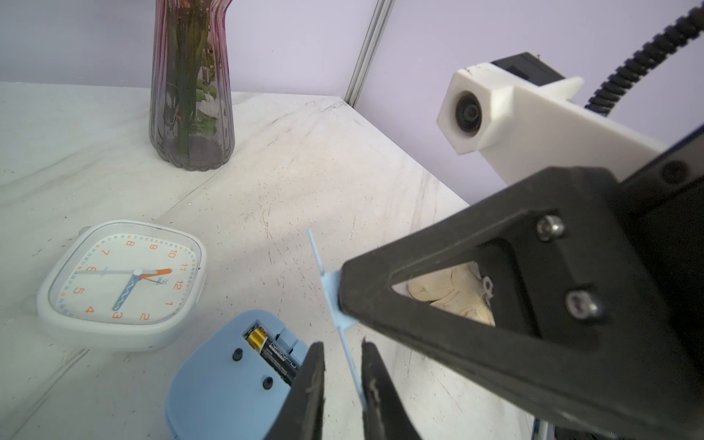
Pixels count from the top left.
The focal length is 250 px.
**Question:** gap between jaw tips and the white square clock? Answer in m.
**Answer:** 0.200 m

